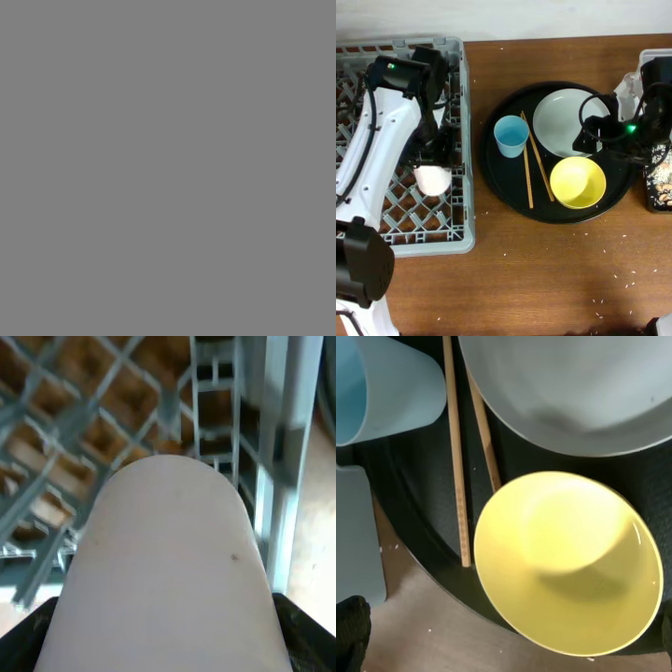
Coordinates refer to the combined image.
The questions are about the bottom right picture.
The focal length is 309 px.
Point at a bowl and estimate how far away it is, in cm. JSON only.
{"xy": [571, 563], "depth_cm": 23.0}
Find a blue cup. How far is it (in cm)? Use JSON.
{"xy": [356, 387], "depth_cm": 22.7}
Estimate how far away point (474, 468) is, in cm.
25.5
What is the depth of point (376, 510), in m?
0.330
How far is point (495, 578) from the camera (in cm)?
22.1
